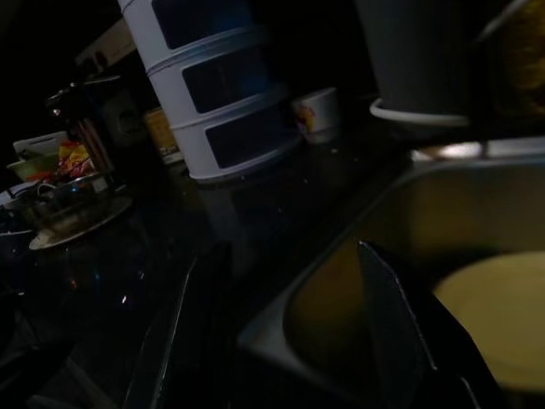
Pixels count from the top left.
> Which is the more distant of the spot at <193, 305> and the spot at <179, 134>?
The spot at <179, 134>
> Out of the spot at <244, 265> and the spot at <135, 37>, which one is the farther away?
The spot at <135, 37>
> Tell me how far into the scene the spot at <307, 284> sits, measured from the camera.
About 34.6cm
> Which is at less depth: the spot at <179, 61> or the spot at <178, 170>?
The spot at <179, 61>
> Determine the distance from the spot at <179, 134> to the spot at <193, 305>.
About 58.3cm
